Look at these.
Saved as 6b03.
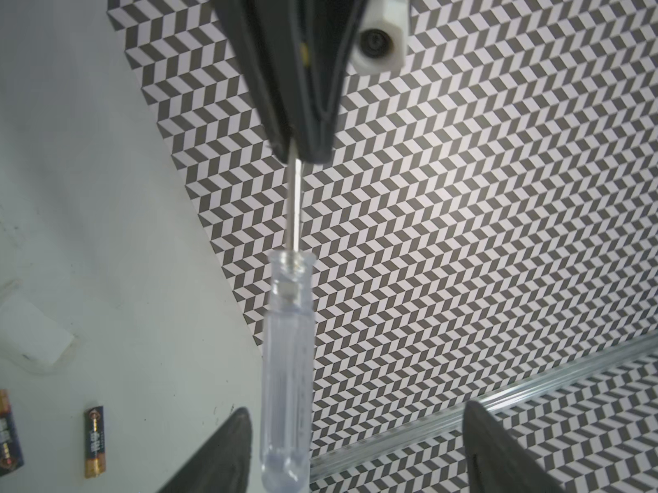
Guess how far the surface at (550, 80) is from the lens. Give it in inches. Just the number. 19.3
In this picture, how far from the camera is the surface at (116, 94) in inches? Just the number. 15.0
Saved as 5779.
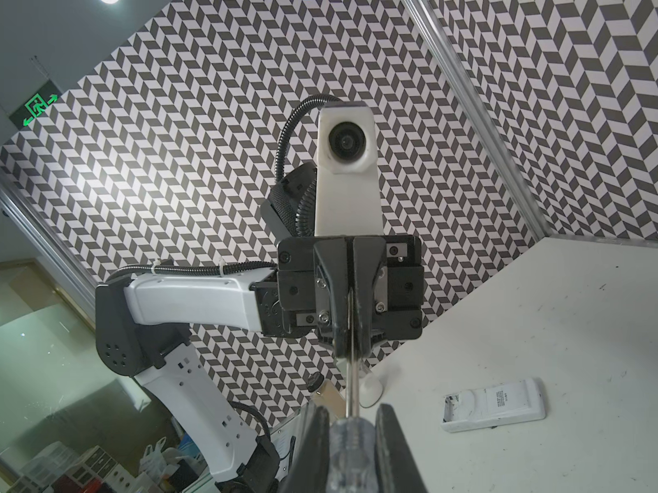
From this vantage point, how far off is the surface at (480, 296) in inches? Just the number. 24.3
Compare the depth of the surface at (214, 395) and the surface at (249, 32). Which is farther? surface at (249, 32)
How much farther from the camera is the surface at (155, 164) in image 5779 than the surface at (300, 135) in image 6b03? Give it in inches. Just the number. 24.6
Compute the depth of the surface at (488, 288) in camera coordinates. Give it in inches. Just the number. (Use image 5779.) 24.3
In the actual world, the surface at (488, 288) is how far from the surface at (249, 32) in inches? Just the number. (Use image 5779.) 30.3
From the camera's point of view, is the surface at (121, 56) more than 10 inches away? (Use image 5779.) yes
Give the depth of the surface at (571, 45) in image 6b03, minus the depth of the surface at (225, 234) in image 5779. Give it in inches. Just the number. -9.8
